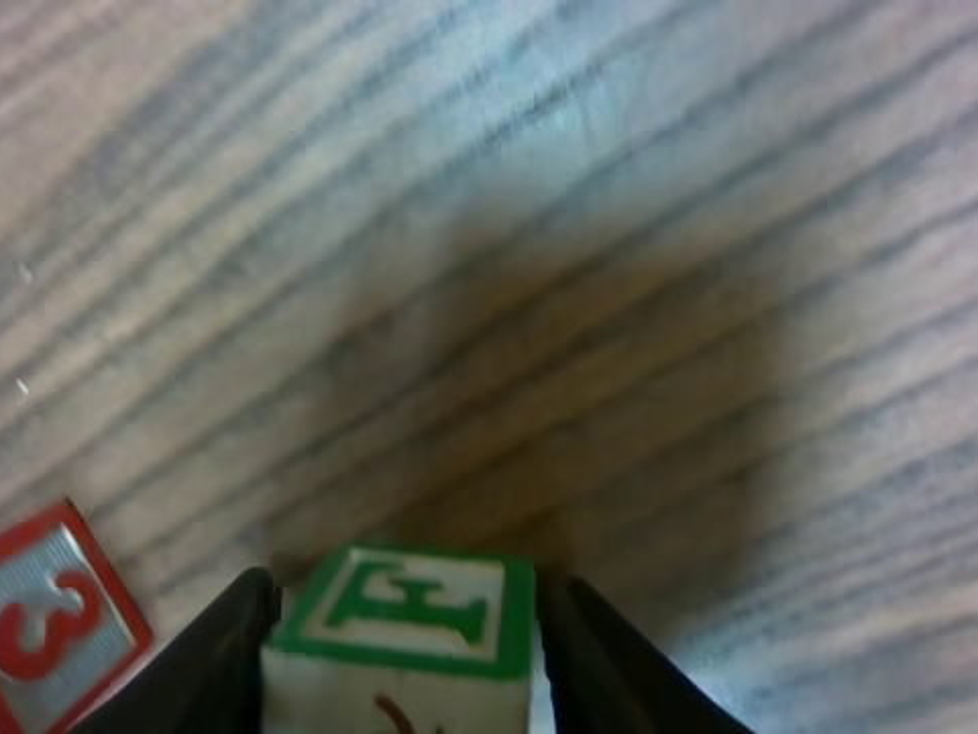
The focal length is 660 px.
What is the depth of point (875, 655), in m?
0.093
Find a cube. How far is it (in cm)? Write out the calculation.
Pixel: (398, 651)
Opposite edges: (269, 639), (530, 639)
Size in pixels = 530 - 269 = 261 px
Actual size ≈ 3.0 cm
Depth = focal length · actual size / size in pixels = 660 · 3.0 / 261 = 7.6 cm
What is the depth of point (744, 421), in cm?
9.1
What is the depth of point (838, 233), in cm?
8.5
